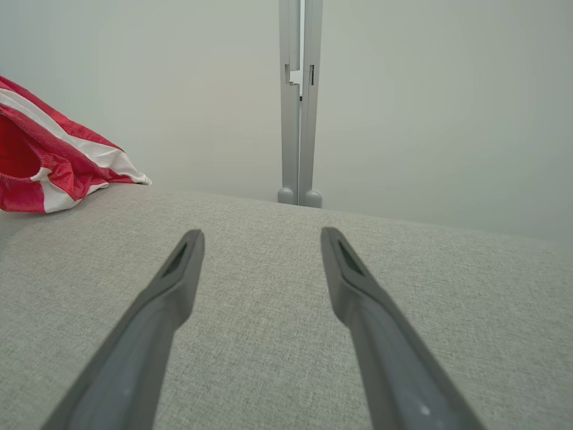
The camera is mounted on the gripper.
Which sits closer to the camera, the point at column 134, row 170 or the point at column 422, row 184, in this frame? Format: JSON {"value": "point at column 134, row 170"}
How far off is the point at column 101, row 327 from whoever took this picture, in cm? Round it. Format: JSON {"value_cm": 20}
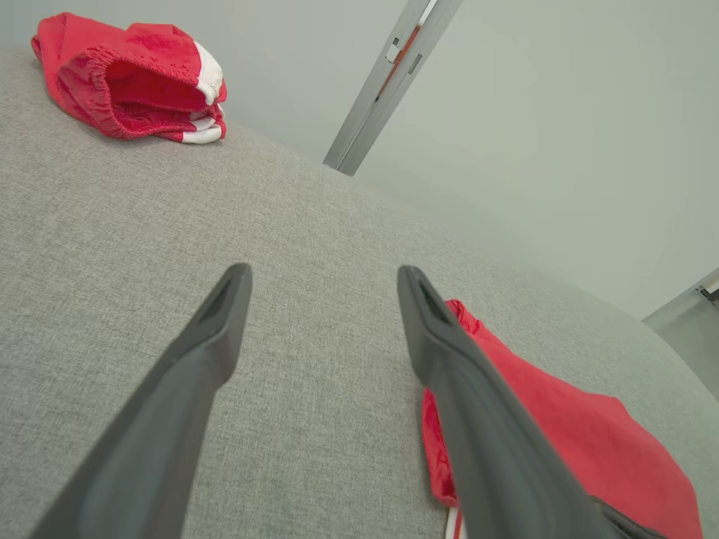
Which sits closer to the camera, the point at column 340, row 61 or the point at column 79, row 120, in this frame? Format: JSON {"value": "point at column 79, row 120"}
How far off is the point at column 215, row 104 from whoever took this picture, in cm? Round it. Format: JSON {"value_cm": 31}
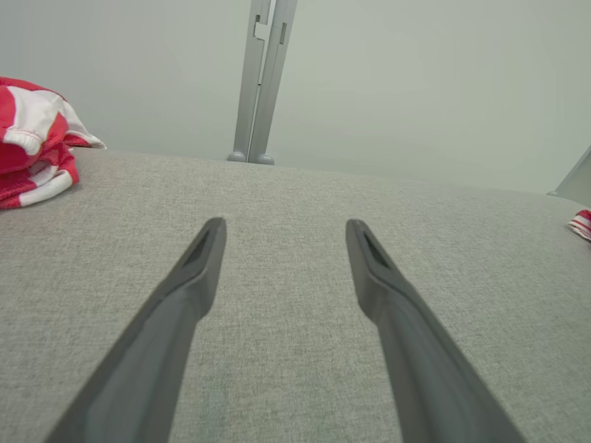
Which sits closer to the camera, the point at column 398, row 157 or the point at column 241, row 41, in this frame? Format: JSON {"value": "point at column 241, row 41"}
How far off is the point at column 392, row 207 from whoever took this picture, in cm? Round it. Format: JSON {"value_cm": 33}
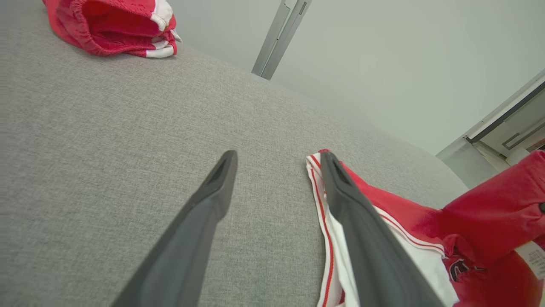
Which sits closer to the camera, the point at column 76, row 51 or the point at column 120, row 158, in this frame? Format: JSON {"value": "point at column 120, row 158"}
How far off is the point at column 314, row 71 from whoever took this picture, in cm? Round it. Format: JSON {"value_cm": 72}
